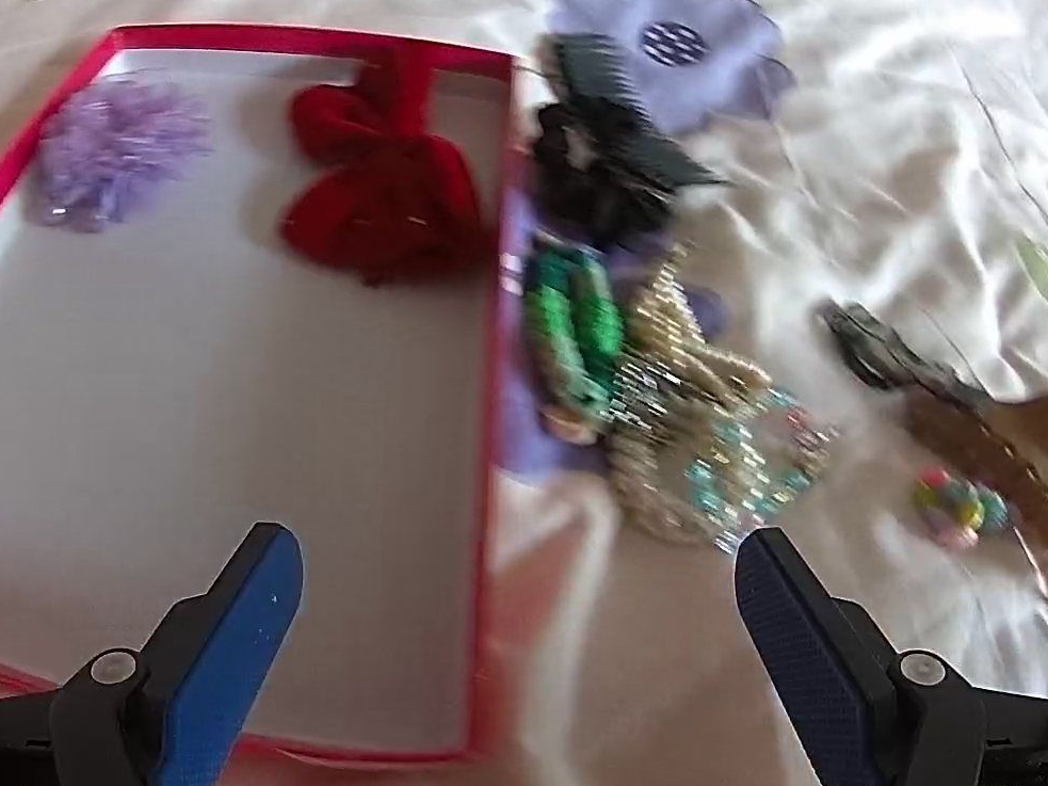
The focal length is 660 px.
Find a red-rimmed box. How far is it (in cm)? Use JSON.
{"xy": [66, 440], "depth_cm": 17.6}
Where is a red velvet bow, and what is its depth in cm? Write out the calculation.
Location: (398, 214)
Opposite edges: (287, 211), (458, 149)
Size in the image = sqrt((458 - 287)^2 + (211 - 149)^2) = 182 px
Actual size: about 7.0 cm
Depth = focal length * actual size / size in the image = 660 * 7.0 / 182 = 25.4 cm
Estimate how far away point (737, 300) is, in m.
0.272
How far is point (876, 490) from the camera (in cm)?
22.7
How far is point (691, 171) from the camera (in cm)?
31.9
